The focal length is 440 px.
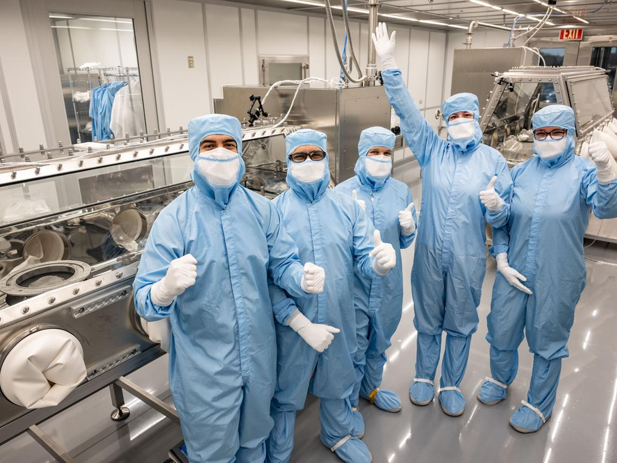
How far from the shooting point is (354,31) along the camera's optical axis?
20.4 ft

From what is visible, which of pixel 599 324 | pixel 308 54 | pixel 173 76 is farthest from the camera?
pixel 308 54

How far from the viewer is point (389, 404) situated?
216 centimetres

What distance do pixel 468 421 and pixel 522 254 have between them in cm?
86

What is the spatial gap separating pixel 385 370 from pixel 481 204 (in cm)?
111

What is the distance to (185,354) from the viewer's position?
1332 millimetres

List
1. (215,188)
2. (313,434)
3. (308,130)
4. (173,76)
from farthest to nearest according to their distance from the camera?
(173,76) → (313,434) → (308,130) → (215,188)

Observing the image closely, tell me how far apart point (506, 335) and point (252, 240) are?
4.31ft

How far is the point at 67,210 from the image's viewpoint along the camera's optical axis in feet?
5.67

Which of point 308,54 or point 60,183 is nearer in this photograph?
point 60,183

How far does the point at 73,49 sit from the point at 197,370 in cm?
321

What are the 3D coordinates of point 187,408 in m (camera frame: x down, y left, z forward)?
(0.55, 0.38, 1.37)

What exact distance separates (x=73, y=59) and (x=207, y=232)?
2.98 metres

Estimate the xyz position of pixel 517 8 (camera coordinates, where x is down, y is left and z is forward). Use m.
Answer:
(-2.40, -2.26, 4.70)

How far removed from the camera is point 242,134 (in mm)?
2284

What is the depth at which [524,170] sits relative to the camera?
77.1 inches

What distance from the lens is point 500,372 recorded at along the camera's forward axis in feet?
7.14

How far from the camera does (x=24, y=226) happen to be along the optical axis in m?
1.61

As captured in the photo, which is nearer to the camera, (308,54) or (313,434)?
(313,434)

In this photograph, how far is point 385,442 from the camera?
199 cm

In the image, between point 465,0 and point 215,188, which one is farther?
point 465,0

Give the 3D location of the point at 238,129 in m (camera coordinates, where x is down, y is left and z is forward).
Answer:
(-0.32, 0.22, 1.38)

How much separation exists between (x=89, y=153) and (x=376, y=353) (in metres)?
1.52
